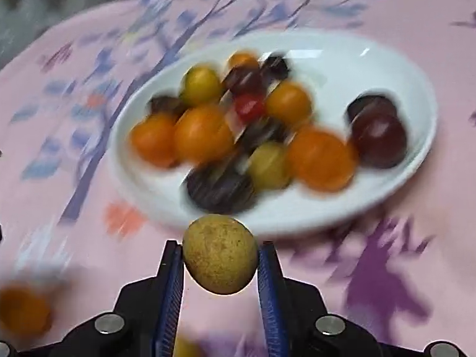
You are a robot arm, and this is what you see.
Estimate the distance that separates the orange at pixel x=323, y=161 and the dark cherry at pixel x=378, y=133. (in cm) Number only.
4.0
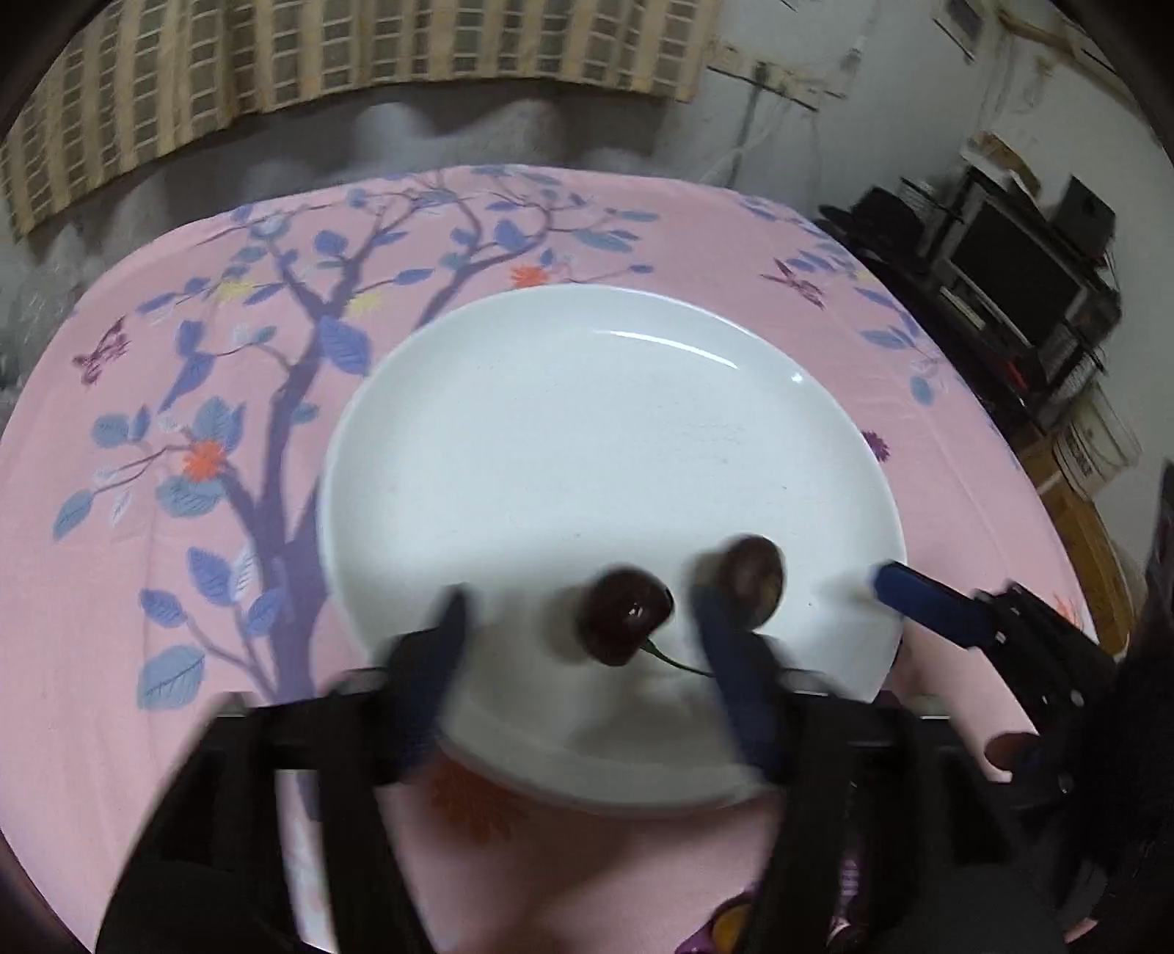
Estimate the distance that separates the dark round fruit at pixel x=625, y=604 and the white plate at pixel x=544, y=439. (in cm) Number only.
9.8
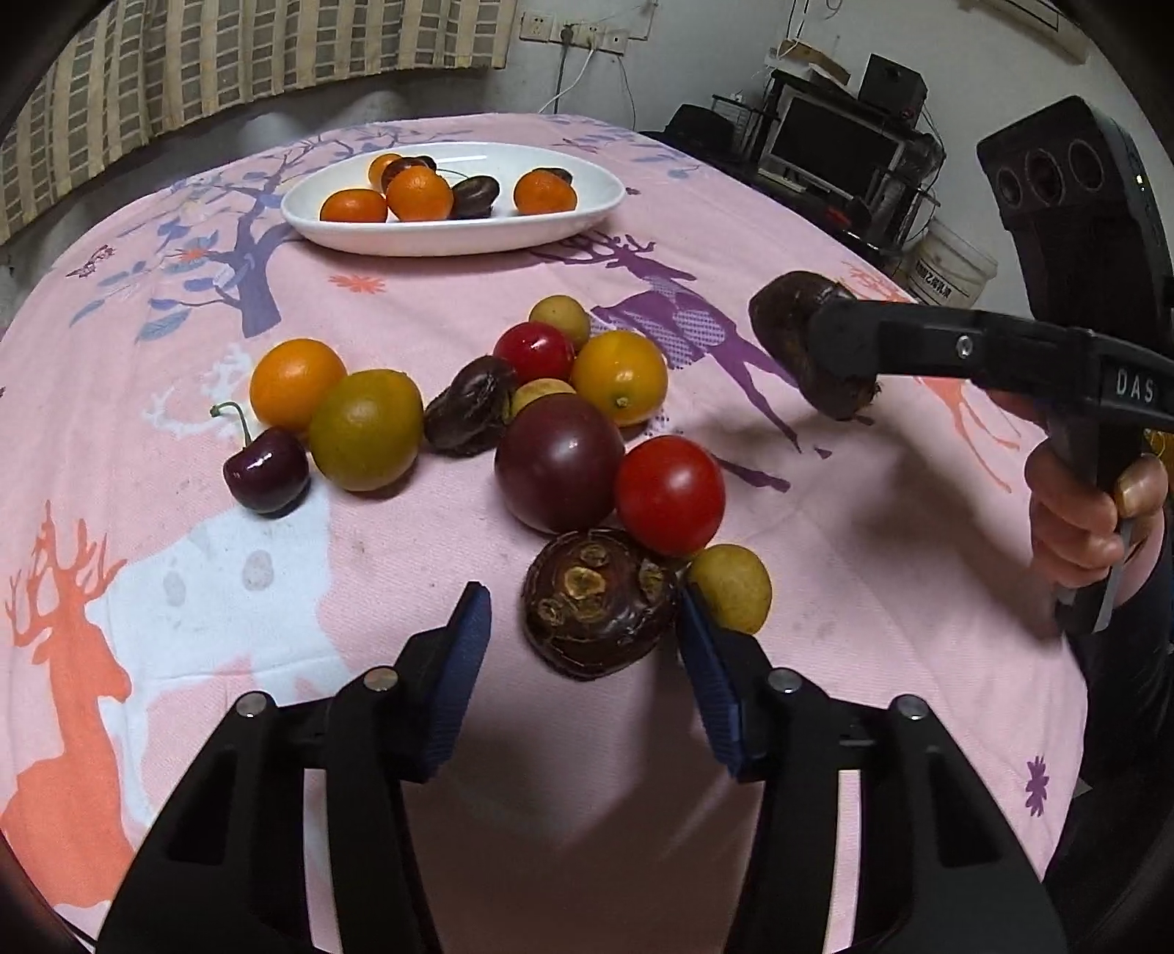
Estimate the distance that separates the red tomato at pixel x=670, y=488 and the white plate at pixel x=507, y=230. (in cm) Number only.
18.2
